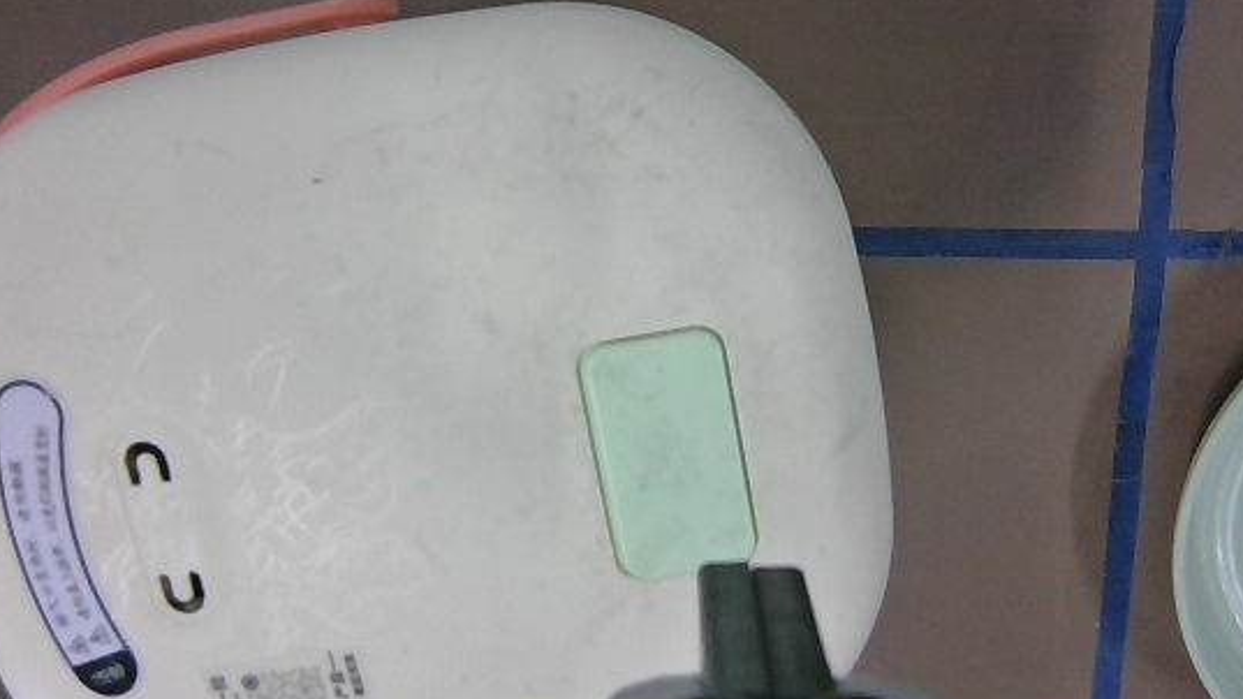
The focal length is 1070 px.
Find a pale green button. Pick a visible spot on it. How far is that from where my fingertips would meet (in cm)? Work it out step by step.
Where the fingertips would meet: at (753, 638), depth ≈ 16.0 cm
Pale green button: at (658, 392), depth ≈ 18.5 cm
Forward = object depth - fingertip depth = 18.5 - 16.0 = 2.5 cm
Right of the fingertips ≈ -1.5 cm
Down from the fingertips ≈ -3.3 cm
Distance = sqrt(forward^2 + right^2 + down^2) = sqrt(2.5^2 + (-1.5)^2 + (-3.3)^2) = 4.4 cm
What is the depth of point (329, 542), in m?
0.192
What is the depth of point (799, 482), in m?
0.191
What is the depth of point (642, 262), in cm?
18.2
